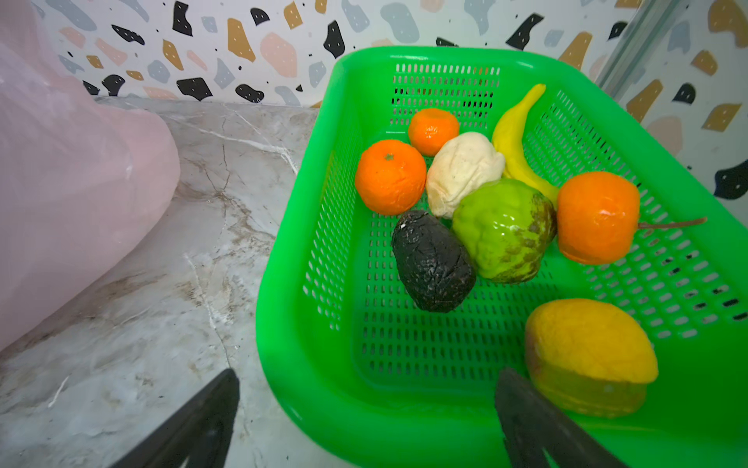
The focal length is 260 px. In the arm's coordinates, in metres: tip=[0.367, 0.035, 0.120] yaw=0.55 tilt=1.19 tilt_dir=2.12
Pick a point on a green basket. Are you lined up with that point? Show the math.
Green basket: at (283, 325)
Going straight down, the gripper lands at: (369, 391)
Offset right in the image ≈ -0.039 m
Offset up in the image ≈ 0.024 m
Image right, in the arm's axes = (cos(yaw), sin(yaw)) = (cos(0.55), sin(0.55)) = (0.853, 0.523)
Image up, in the arm's axes = (-sin(yaw), cos(yaw)) = (-0.523, 0.853)
Move = offset right × image right + offset up × image up = -0.039 × (0.853, 0.523) + 0.024 × (-0.523, 0.853) = (-0.046, 0.000) m
Target = tip + move = (0.367, 0.035) + (-0.046, 0.000) = (0.321, 0.035) m
Distance to move = √((-0.046)² + 0.000²) = 0.046 m
Lined up (within 0.02 m)? 0.046 ≥ 0.02, so no
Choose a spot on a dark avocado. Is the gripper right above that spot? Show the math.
Dark avocado: at (431, 261)
Going straight down, the gripper lands at: (369, 391)
Offset right in the image ≈ 0.042 m
Offset up in the image ≈ 0.082 m
Image right, in the arm's axes = (cos(yaw), sin(yaw)) = (cos(0.55), sin(0.55)) = (0.853, 0.523)
Image up, in the arm's axes = (-sin(yaw), cos(yaw)) = (-0.523, 0.853)
Move = offset right × image right + offset up × image up = 0.042 × (0.853, 0.523) + 0.082 × (-0.523, 0.853) = (-0.007, 0.092) m
Target = tip + move = (0.367, 0.035) + (-0.007, 0.092) = (0.360, 0.127) m
Distance to move = √((-0.007)² + 0.092²) = 0.092 m
Lined up (within 0.02 m)? 0.092 ≥ 0.02, so no
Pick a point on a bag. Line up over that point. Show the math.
Bag: at (60, 182)
Going straight down, the gripper lands at: (369, 391)
Offset right in the image ≈ -0.205 m
Offset up in the image ≈ 0.112 m
Image right, in the arm's axes = (cos(yaw), sin(yaw)) = (cos(0.55), sin(0.55)) = (0.853, 0.523)
Image up, in the arm's axes = (-sin(yaw), cos(yaw)) = (-0.523, 0.853)
Move = offset right × image right + offset up × image up = -0.205 × (0.853, 0.523) + 0.112 × (-0.523, 0.853) = (-0.233, -0.012) m
Target = tip + move = (0.367, 0.035) + (-0.233, -0.012) = (0.134, 0.023) m
Distance to move = √((-0.233)² + (-0.012)²) = 0.233 m
Lined up before moving (within 0.02 m)? 0.233 ≥ 0.02, so no
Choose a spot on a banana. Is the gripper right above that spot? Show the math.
Banana: at (512, 138)
Going straight down, the gripper lands at: (369, 391)
Offset right in the image ≈ 0.169 m
Offset up in the image ≈ 0.261 m
Image right, in the arm's axes = (cos(yaw), sin(yaw)) = (cos(0.55), sin(0.55)) = (0.853, 0.523)
Image up, in the arm's axes = (-sin(yaw), cos(yaw)) = (-0.523, 0.853)
Move = offset right × image right + offset up × image up = 0.169 × (0.853, 0.523) + 0.261 × (-0.523, 0.853) = (0.008, 0.311) m
Target = tip + move = (0.367, 0.035) + (0.008, 0.311) = (0.375, 0.346) m
Distance to move = √(0.008² + 0.311²) = 0.311 m
Lined up (within 0.02 m)? 0.311 ≥ 0.02, so no
